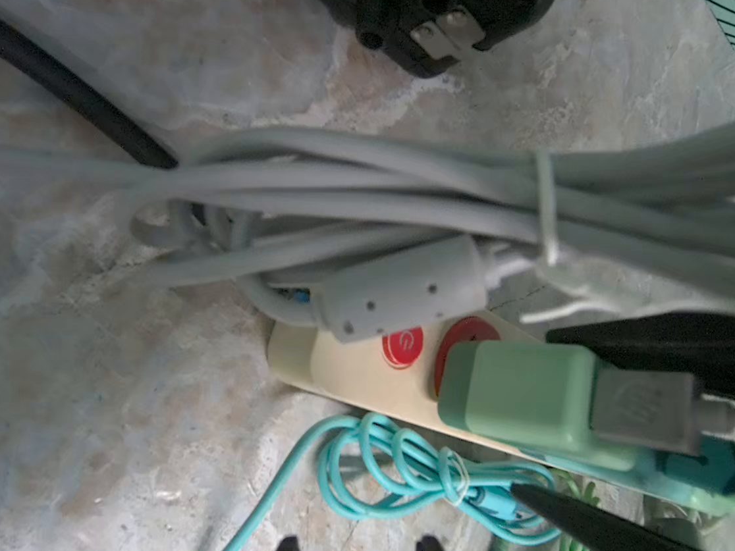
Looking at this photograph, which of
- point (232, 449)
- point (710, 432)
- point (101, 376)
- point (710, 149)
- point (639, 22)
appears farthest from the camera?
point (639, 22)

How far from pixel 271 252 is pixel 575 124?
249 mm

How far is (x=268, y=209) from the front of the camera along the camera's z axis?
77 mm

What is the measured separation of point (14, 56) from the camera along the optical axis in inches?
4.26

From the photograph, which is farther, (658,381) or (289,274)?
(658,381)

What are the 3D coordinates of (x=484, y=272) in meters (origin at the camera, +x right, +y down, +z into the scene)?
(0.018, 0.000, 0.070)

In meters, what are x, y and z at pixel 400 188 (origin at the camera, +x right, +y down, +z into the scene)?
(0.005, -0.013, 0.072)

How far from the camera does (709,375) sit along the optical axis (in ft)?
0.342

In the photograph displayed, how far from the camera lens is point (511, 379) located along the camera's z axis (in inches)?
4.98

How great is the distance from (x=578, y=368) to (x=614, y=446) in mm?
23

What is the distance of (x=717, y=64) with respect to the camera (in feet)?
1.332

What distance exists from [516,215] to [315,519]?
135 millimetres

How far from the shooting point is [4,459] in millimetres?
107

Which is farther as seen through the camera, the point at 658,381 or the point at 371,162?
the point at 658,381

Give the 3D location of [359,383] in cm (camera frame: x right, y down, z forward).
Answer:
(-0.3, 3.2, 13.6)

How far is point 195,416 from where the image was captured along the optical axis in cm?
13.4

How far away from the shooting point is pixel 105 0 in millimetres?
125

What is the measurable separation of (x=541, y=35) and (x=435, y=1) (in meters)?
0.138

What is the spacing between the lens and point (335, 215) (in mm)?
75

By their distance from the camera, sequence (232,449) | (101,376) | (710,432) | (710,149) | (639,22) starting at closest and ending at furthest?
(710,149) < (710,432) < (101,376) < (232,449) < (639,22)

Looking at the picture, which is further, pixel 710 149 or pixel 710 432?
pixel 710 432

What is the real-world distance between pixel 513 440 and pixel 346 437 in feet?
0.196

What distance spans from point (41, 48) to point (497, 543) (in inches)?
9.86
